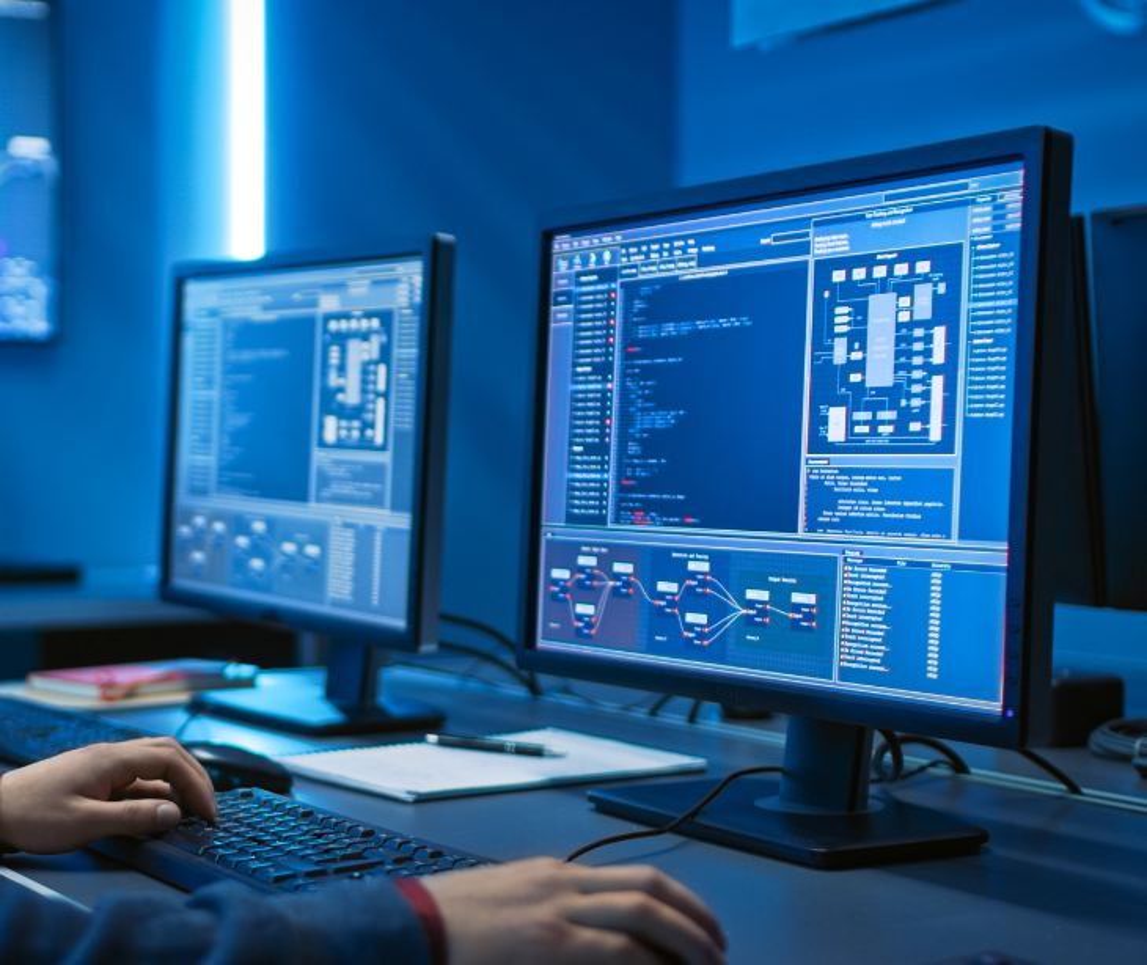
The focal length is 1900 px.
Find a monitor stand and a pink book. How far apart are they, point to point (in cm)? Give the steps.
Monitor stand: pixel (803, 808), depth ≈ 125.0 cm
Pink book: pixel (145, 678), depth ≈ 170.6 cm
Difference across the image ≈ 53.8 cm
Depth difference = 170.6 - 125.0 = 45.6 cm
Straight-line distance = √(difference across the image² + depth difference²) = √(53.8² + 45.6²) = 70.5 cm
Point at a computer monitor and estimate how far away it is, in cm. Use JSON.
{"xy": [809, 467], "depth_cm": 122.0}
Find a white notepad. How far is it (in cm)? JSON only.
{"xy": [484, 766], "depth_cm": 141.4}
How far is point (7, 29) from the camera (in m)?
2.34
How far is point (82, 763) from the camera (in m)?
1.19
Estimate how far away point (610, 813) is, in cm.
129.1
